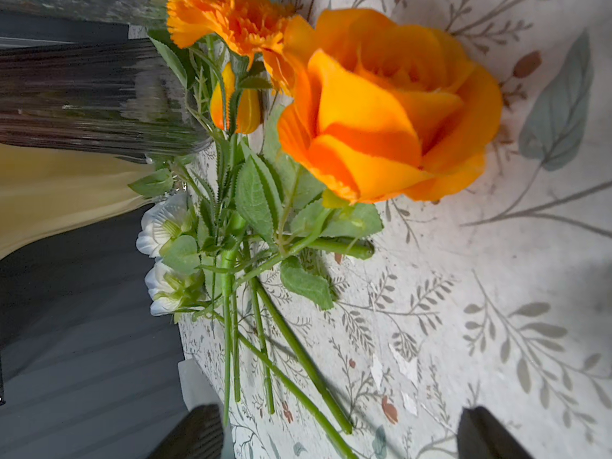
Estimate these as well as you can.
Are you pointing at the loose orange rose near (389, 103) closely enough that the miss is under 5 centimeters?
No.
How far past the fingertips, in the pointing direction, is the loose orange rose near (389, 103)? Report lengths in cm.
Roughly 3.4 centimeters.
